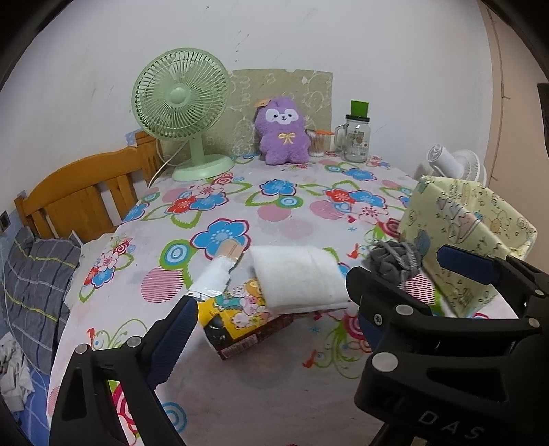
<question>Which has the larger depth value, the yellow cartoon-printed carton seen at (x=237, y=316) or the toothpick holder seen at (x=317, y=144)?</question>
<answer>The toothpick holder sits farther back.</answer>
<question>Could you figure out which of the folded white cloth seen at (x=295, y=278) and the purple plush seen at (x=283, y=132) is farther away?</question>
<answer>The purple plush, I'd say.</answer>
<question>depth of the green desk fan seen at (x=182, y=103)</question>
<answer>Looks like 0.325 metres.</answer>
<question>The surface at (x=354, y=365) is how far from the camera?</question>
<answer>The camera is 0.143 metres from the surface at (x=354, y=365).</answer>
<question>In terms of distance from the camera, by what margin does the surface at (x=406, y=101) exceed the surface at (x=315, y=308)?</question>
<answer>The surface at (x=406, y=101) is farther by 0.410 metres.</answer>
